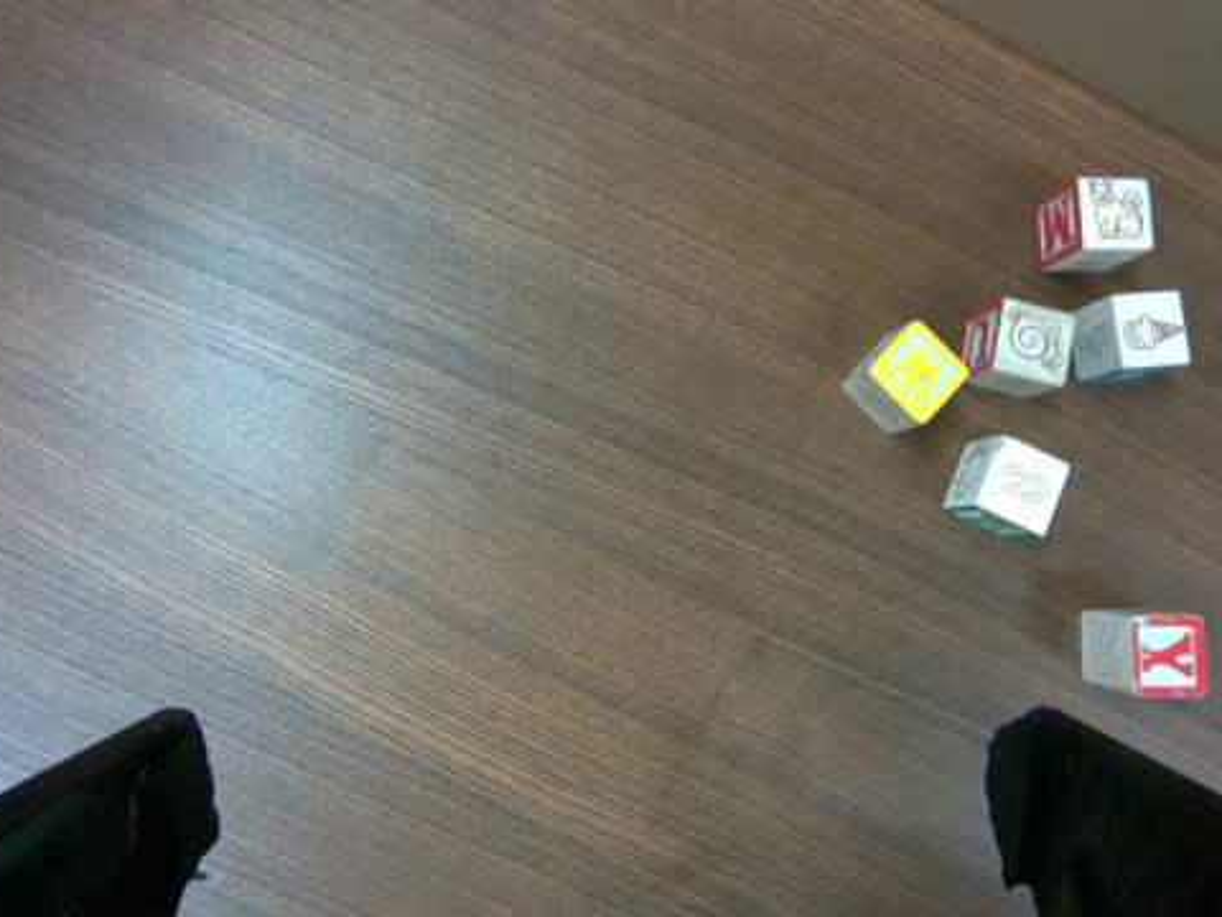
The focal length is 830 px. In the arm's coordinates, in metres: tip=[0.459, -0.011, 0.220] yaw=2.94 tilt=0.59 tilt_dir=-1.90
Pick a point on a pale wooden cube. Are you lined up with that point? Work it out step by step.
Pale wooden cube: pixel (1017, 332)
Spot straight below the gripper: (562, 623)
Offset right in the image ≈ 0.174 m
Offset up in the image ≈ 0.113 m
Image right, in the arm's axes = (cos(yaw), sin(yaw)) = (cos(2.94), sin(2.94)) = (-0.980, 0.200)
Image up, in the arm's axes = (-sin(yaw), cos(yaw)) = (-0.200, -0.980)
Move = offset right × image right + offset up × image up = 0.174 × (-0.980, 0.200) + 0.113 × (-0.200, -0.980) = (-0.193, -0.076) m
Target = tip + move = (0.459, -0.011) + (-0.193, -0.076) = (0.266, -0.087) m
Distance to move = √((-0.193)² + (-0.076)²) = 0.207 m
Lined up (within 0.02 m)? 0.207 ≥ 0.02, so no
